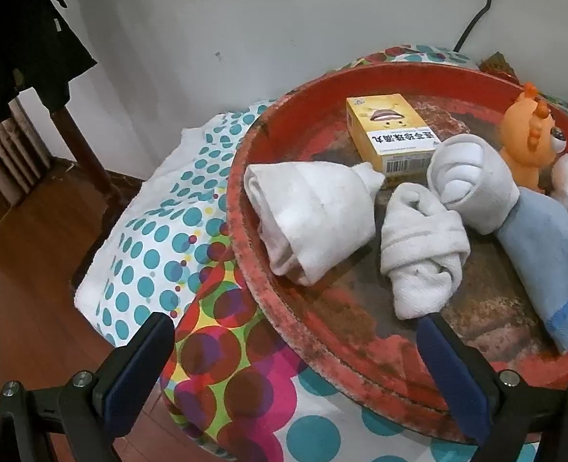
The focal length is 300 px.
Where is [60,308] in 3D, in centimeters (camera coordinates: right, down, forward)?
(-96.4, 32.9, 97.8)

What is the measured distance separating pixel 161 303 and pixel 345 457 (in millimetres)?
276

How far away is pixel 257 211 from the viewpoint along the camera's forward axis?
0.521 feet

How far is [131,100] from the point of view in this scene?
775 mm

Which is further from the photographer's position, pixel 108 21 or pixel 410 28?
pixel 108 21

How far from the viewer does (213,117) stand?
24.86 inches

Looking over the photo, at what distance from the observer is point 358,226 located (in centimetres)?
14.4

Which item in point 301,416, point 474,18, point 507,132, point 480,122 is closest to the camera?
point 301,416

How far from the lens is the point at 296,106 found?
23.2cm

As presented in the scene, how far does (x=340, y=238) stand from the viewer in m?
0.139

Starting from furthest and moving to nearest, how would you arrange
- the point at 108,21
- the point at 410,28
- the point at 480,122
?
the point at 108,21, the point at 410,28, the point at 480,122

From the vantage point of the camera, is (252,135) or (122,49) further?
(122,49)

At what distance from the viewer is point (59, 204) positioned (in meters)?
1.449

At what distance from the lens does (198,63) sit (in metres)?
0.562

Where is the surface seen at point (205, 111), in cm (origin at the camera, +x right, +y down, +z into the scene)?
(-19.6, -29.3, 67.2)

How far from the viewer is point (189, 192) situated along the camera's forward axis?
468mm

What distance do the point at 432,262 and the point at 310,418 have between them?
3.65 inches

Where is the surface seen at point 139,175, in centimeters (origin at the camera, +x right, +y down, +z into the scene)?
(-61.4, -23.6, 114.1)

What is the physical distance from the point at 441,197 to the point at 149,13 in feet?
2.335

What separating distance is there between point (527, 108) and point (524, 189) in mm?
56

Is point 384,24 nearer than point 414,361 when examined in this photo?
No

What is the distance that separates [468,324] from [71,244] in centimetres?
156.3

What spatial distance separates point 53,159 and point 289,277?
257.3cm
